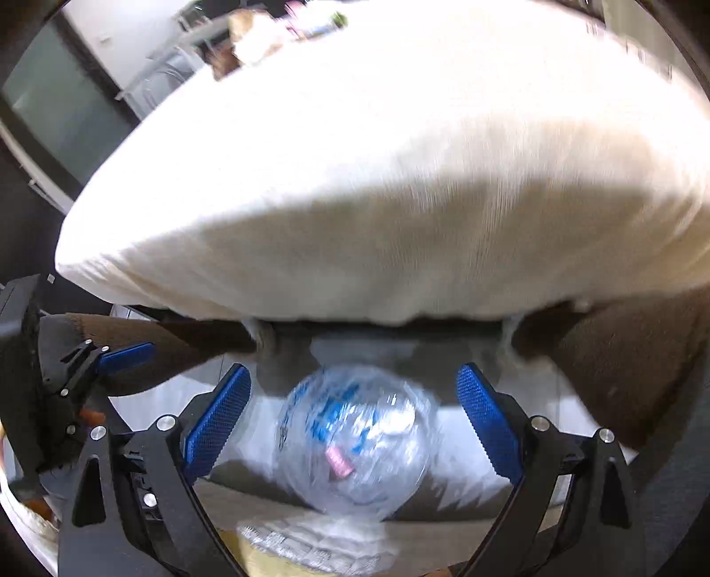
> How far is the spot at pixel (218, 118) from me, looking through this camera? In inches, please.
6.9
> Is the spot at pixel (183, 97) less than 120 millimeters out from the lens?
No.
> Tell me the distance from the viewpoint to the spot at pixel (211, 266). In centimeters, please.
20.6
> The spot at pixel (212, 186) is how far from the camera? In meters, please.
0.156
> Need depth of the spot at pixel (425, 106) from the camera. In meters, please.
0.113
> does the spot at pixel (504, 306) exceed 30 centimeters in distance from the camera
No.
